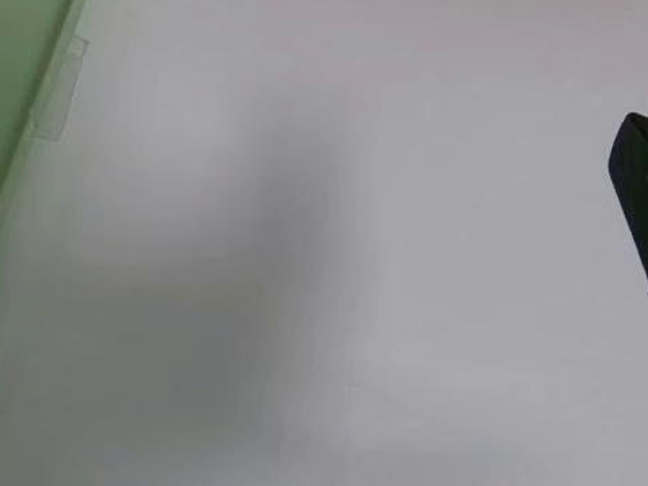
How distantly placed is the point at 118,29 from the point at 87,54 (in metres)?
0.012

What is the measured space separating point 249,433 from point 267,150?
73 millimetres

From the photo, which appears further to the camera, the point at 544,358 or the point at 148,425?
the point at 544,358

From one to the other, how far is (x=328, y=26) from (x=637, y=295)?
0.369 feet

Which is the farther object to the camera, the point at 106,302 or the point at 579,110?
the point at 579,110

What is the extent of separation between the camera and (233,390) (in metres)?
0.217

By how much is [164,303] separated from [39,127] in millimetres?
56

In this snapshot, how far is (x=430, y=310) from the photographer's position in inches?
9.32

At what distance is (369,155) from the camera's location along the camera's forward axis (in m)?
0.243

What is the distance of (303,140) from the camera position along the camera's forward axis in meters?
0.239

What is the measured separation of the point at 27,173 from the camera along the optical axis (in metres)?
0.216

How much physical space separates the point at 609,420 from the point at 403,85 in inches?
4.07

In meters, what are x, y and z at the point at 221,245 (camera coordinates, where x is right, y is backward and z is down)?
(-0.027, -0.225, 0.001)

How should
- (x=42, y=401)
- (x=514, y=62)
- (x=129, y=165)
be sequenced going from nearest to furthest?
(x=42, y=401), (x=129, y=165), (x=514, y=62)

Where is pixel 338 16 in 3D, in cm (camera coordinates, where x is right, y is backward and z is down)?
(0.4, -25.2, -6.5)

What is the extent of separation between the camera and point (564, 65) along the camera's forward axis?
0.268 m

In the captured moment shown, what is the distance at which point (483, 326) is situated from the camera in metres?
0.239

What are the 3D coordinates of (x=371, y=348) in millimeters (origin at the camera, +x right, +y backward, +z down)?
(11, -230, 27)

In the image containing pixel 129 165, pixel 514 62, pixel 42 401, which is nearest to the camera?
pixel 42 401

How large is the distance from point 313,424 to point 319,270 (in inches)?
1.53

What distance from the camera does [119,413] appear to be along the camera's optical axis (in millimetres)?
208

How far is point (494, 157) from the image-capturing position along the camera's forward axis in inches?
9.97

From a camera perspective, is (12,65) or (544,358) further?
(544,358)
